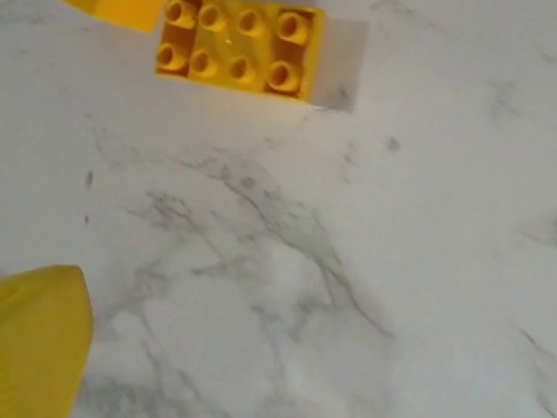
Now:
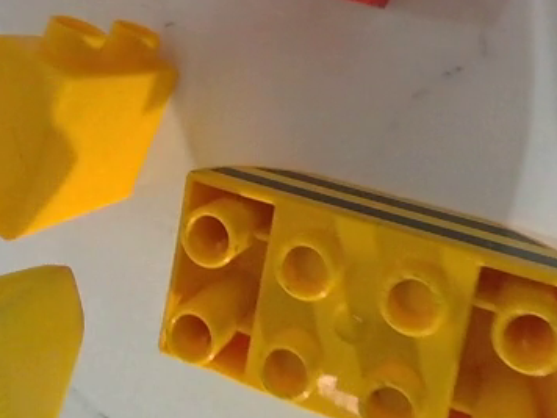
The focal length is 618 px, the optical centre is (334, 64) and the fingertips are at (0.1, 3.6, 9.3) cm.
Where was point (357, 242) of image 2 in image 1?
[232, 5]
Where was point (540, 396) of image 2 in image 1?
[299, 56]
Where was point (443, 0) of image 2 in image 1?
out of view
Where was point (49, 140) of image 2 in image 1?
out of view
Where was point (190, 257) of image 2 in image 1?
[168, 26]
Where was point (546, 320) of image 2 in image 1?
[295, 17]
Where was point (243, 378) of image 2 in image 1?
[187, 75]
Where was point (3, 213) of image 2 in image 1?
[90, 4]
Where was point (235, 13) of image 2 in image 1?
out of view
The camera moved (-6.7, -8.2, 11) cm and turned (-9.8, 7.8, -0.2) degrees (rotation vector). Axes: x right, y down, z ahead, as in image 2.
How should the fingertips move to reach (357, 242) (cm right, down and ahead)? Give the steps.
Match in image 1: (232, 5)
Lens distortion: small
With the camera's turn undone = (232, 5) rotated by (9.8, -7.8, 0.2) degrees = (138, -109)
Shift in y = -109 − 242 = -351 px
Pixels from centre = -109 − 64 = -173 px
Depth = (focal length × move down − pixels from centre × move ahead) / shift = (618 × (-8.2) − (-173) × 11) / (-351) = (-5067.6 − (-1903)) / (-351) = -3164.6 / (-351) = 9.0 cm
Right of the camera = (x − centre x) × depth / focal length = (357 − 334) × 9.0 / 618 = 0.3 cm
Down from the camera = (y − centre y) × depth / focal length = (242 − 64) × 9.0 / 618 = 2.6 cm
Offset = (right, down, depth) − fingertips = (0.3, 2.6, 9.0) − (0.1, 3.6, 9.3) = (0.2, -1.0, -0.3) cm
Would the fingertips close on that exact spot? maybe
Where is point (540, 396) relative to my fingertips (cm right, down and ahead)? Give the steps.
Match in image 1: (299, 56)
Lens distortion: small
With the camera's turn undone = (299, 56) rotated by (9.8, -7.8, 0.2) degrees = (212, -53)
Shift in y = -53 − 396 = -449 px
Pixels from centre = -53 − 64 = -117 px
Depth = (focal length × move down − pixels from centre × move ahead) / shift = (618 × (-8.2) − (-117) × 11) / (-449) = (-5067.6 − (-1287)) / (-449) = -3780.6 / (-449) = 8.4 cm
Right of the camera = (x − centre x) × depth / focal length = (540 − 334) × 8.4 / 618 = 2.8 cm
Down from the camera = (y − centre y) × depth / focal length = (396 − 64) × 8.4 / 618 = 4.5 cm
Offset = (right, down, depth) − fingertips = (2.8, 4.5, 8.4) − (0.1, 3.6, 9.3) = (2.7, 0.9, -0.9) cm
Would the fingertips close on that exact spot? maybe
